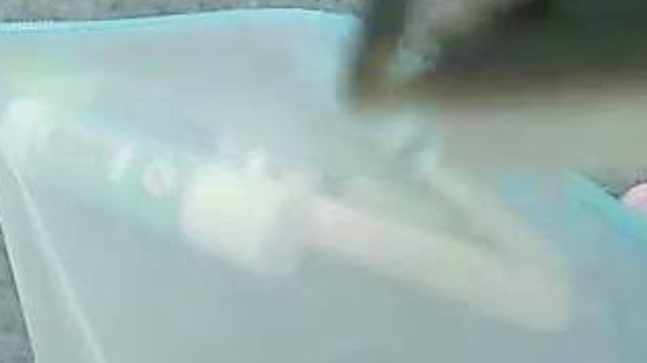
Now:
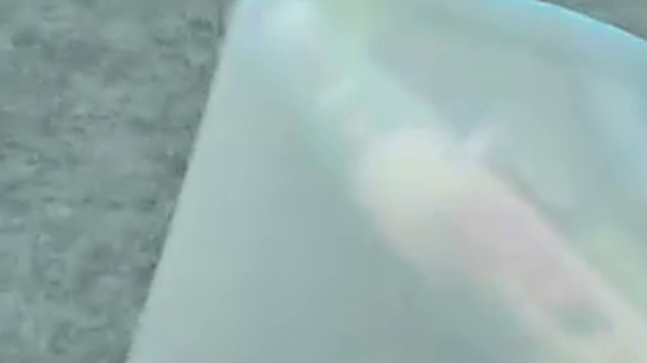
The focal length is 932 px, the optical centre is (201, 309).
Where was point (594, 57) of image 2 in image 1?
[175, 34]
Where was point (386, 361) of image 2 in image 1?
[34, 337]
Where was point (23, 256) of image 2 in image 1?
out of view
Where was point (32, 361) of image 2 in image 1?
out of view
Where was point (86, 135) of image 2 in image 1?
out of view
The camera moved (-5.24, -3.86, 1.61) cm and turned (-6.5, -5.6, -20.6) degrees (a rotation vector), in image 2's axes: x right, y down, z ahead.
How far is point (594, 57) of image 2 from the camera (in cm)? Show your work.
Same point in image 1: (175, 34)
Lens distortion: small
With the camera's turn undone = (175, 34) rotated by (6.5, 5.6, 20.6) degrees = (388, -60)
Shift in x = 388 - 594 = -206 px
Pixels from centre = 388 - 201 = 187 px
Depth = (focal length * move right - pixels from centre * move ahead) / shift = (932 * (-5.24) - 187 * 1.61) / (-206) = (-4883.68 - 301.07) / (-206) = -5184.75 / (-206) = 25.2 cm
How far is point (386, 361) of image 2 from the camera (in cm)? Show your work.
Same point in image 1: (34, 337)
Lens distortion: small
With the camera's turn undone = (34, 337) rotated by (6.5, 5.6, 20.6) degrees = (144, 189)
Shift in x = 144 - 386 = -242 px
Pixels from centre = 144 - 201 = -57 px
Depth = (focal length * move right - pixels from centre * move ahead) / shift = (932 * (-5.24) - (-57) * 1.61) / (-242) = (-4883.68 - (-91.77)) / (-242) = -4791.91 / (-242) = 19.8 cm
